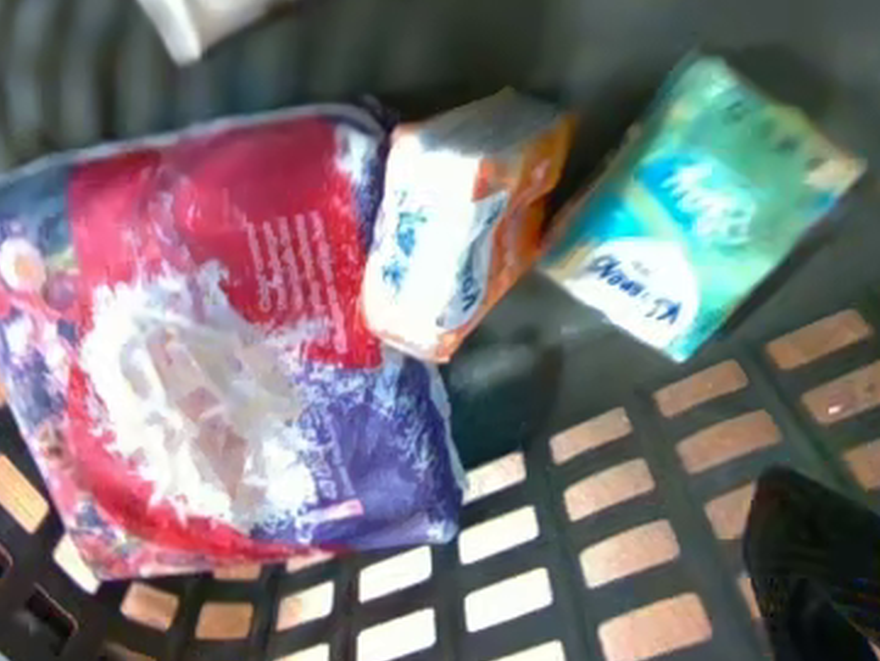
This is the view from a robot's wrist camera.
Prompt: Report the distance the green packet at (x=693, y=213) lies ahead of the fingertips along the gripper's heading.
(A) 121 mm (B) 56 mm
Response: A

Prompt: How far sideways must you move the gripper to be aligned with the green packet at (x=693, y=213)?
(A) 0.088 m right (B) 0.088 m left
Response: A

